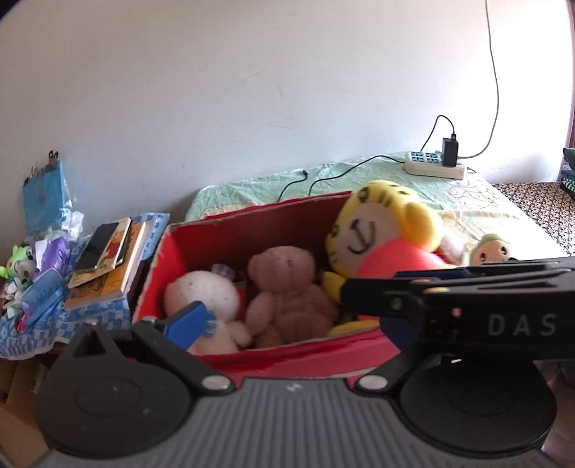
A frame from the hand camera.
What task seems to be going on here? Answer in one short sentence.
A gripper seems to be moving a plush toy into or out of an open box.
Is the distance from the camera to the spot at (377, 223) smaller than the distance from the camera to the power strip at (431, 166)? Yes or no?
Yes.
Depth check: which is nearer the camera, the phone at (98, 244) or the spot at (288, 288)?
The spot at (288, 288).
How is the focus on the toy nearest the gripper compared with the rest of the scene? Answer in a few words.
Slightly blurred, while the background is fairly sharp.
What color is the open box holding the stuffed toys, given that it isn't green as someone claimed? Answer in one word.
Red
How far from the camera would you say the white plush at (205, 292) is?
9.6 in.
